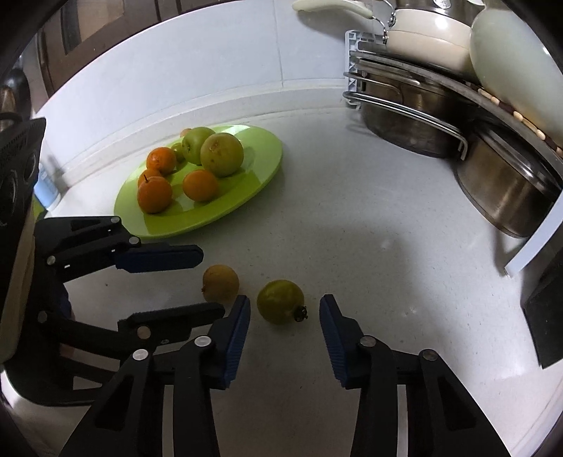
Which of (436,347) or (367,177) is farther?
(367,177)

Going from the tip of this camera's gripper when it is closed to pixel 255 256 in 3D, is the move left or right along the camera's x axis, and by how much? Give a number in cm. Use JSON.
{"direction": "left", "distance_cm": 2.4}

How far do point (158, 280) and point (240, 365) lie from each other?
0.10 m

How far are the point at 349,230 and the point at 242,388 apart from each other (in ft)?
0.47

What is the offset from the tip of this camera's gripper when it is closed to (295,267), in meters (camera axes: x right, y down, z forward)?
(0.007, -0.018, 0.028)

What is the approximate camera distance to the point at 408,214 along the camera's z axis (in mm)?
180

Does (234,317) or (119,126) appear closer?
(234,317)

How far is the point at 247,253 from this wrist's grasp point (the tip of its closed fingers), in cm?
5.6

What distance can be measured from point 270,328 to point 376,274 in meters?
0.08

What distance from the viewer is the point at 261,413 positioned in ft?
0.32

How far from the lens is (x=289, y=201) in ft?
0.66

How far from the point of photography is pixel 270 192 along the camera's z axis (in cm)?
21.1

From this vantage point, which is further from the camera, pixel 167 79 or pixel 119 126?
pixel 119 126

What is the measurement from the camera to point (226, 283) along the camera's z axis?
0.13 m

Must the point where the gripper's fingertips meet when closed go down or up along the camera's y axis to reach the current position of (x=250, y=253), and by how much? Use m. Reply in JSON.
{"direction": "up", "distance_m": 0.027}

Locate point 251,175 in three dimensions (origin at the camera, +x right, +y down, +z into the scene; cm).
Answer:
(-3.3, -6.6, 20.9)

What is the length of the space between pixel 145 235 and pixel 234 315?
0.13 m

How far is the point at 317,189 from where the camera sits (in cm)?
20.9

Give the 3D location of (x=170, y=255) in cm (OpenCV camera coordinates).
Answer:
(-7.1, 0.8, 12.2)

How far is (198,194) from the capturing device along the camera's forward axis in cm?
18.8

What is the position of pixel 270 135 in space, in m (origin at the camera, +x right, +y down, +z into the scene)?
(-0.018, -0.133, 0.249)

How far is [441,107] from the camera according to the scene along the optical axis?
177mm

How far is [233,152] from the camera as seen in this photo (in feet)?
0.66

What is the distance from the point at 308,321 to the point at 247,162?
18.3cm

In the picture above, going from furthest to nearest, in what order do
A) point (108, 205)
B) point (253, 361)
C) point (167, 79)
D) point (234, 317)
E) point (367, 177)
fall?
point (167, 79)
point (108, 205)
point (367, 177)
point (253, 361)
point (234, 317)

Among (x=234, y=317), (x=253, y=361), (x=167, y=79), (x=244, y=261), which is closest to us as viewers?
(x=234, y=317)

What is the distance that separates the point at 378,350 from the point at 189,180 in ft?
0.66
